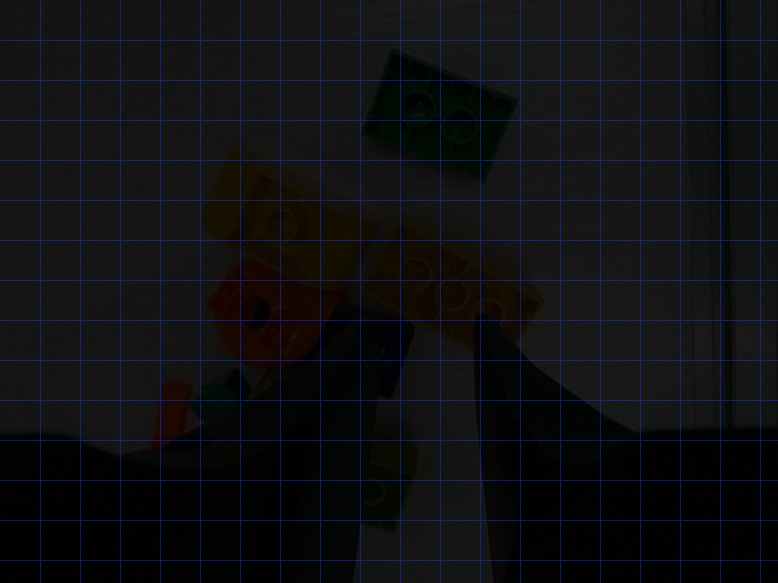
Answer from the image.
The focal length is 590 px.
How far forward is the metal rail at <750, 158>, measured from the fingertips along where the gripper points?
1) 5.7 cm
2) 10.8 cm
2) 10.8 cm

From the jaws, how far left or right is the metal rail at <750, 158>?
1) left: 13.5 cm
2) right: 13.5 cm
2) right: 13.5 cm

